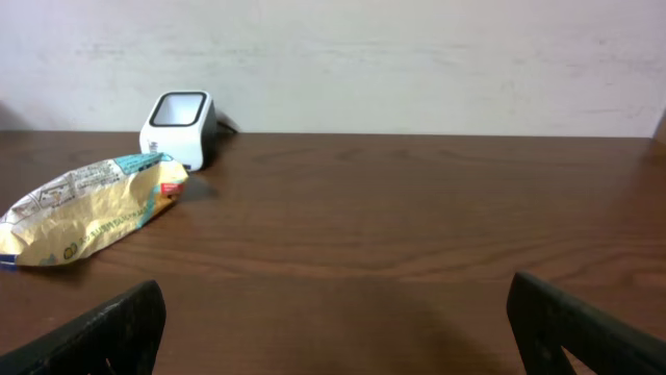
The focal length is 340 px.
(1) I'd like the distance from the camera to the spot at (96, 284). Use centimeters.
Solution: Maybe 31.2 cm.
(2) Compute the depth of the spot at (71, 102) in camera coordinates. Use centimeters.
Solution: Close to 60.0 cm.
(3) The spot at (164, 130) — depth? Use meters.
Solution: It's 0.464 m away.
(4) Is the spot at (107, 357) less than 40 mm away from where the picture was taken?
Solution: no
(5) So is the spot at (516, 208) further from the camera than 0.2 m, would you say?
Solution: yes
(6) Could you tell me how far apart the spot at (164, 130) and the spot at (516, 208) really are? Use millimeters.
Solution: Close to 470 mm.
